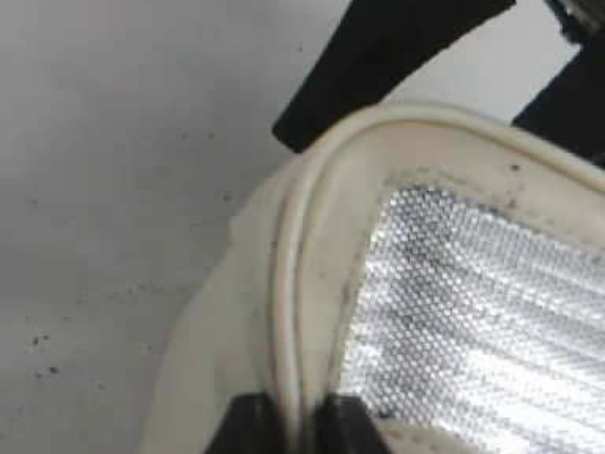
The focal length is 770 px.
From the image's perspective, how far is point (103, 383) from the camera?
250 millimetres

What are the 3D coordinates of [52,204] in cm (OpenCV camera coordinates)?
(-8.4, -0.8, 25.9)

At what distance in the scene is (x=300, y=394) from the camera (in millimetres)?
106

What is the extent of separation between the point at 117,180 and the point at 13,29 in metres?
0.065

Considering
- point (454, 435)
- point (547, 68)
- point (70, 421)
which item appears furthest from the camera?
point (547, 68)

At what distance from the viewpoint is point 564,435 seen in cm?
13.6

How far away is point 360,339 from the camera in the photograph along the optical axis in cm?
12.5

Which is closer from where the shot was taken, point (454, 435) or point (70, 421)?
point (454, 435)

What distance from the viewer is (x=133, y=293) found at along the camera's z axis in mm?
259

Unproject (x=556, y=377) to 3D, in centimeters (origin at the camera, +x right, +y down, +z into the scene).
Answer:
(4.4, 2.6, 13.7)

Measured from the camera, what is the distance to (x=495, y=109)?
0.309m

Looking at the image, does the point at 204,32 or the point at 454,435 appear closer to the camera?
the point at 454,435

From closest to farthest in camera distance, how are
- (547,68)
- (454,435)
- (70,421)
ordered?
(454,435), (70,421), (547,68)

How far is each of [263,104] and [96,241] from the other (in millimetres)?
79

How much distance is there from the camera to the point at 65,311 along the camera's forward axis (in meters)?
0.253

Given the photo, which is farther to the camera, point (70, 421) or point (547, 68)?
point (547, 68)

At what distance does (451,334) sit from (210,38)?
0.188 metres

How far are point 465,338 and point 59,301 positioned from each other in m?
0.162

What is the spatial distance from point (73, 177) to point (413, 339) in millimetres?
169

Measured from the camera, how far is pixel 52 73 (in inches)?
10.60

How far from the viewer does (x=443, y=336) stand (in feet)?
0.431

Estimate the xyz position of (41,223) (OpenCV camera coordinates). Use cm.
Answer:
(-8.7, -0.1, 25.7)

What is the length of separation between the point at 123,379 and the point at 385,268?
14.9 cm
